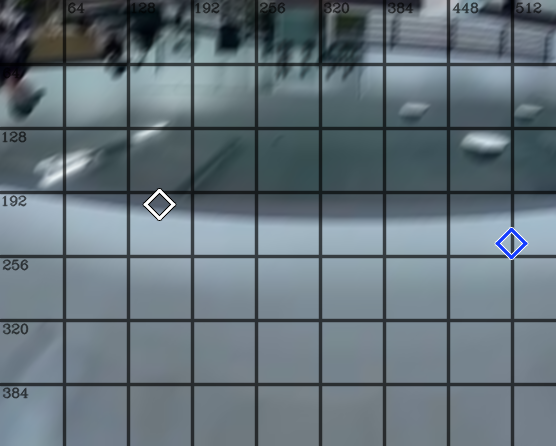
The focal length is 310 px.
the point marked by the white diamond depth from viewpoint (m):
1.9
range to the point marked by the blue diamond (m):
1.6
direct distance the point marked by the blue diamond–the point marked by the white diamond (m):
2.1
